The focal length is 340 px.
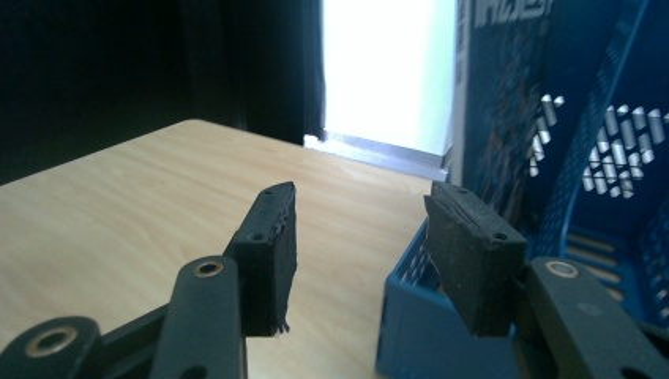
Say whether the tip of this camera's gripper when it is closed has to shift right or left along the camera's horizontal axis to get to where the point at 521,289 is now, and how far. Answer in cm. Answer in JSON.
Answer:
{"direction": "right", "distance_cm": 2.8}

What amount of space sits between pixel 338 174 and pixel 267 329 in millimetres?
407

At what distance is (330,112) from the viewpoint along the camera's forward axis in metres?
2.034

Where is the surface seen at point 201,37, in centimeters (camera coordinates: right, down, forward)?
(-55.3, -63.4, 142.5)

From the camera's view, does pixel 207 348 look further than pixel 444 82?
No

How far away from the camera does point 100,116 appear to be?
1.162 m

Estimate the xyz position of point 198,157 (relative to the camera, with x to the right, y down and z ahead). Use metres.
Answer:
(-0.206, -0.049, 0.521)

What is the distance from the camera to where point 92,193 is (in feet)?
1.415

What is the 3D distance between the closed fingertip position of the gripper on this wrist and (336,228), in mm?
264

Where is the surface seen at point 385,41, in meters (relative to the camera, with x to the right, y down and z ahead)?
(0.254, -0.719, 1.671)

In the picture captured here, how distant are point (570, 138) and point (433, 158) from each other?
1.502 m

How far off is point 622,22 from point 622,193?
0.536ft

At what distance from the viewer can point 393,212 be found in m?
0.400

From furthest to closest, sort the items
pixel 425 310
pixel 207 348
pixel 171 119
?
pixel 171 119 → pixel 425 310 → pixel 207 348

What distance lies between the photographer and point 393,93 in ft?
5.808

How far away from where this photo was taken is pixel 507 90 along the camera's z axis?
24.4 centimetres

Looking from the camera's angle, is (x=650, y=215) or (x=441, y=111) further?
(x=441, y=111)

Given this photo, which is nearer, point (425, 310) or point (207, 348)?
point (207, 348)

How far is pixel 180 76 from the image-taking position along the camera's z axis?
140.2 centimetres

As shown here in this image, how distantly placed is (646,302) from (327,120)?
6.194ft

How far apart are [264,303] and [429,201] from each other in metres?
0.053

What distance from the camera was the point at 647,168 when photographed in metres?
0.309

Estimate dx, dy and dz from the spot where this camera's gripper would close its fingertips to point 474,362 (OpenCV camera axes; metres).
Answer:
(0.067, 0.087, 0.072)

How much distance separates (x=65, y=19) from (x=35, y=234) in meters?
0.975

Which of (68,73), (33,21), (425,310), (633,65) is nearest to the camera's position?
(425,310)

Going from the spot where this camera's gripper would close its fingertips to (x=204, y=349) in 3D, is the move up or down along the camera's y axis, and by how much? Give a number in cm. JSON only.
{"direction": "down", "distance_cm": 1.6}

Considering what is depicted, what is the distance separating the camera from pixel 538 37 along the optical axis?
28.0 cm
